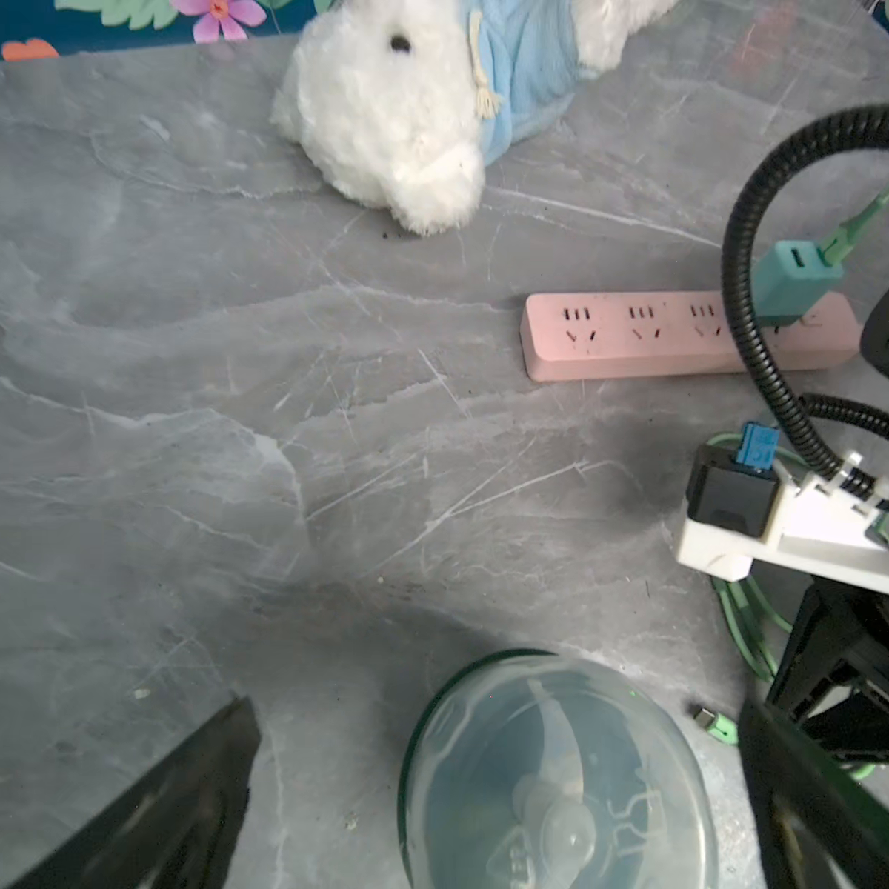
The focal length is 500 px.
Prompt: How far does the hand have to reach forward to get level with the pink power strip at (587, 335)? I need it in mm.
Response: Close to 229 mm.

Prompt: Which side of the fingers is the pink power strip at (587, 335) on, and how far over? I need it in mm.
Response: Just about 47 mm to the right.

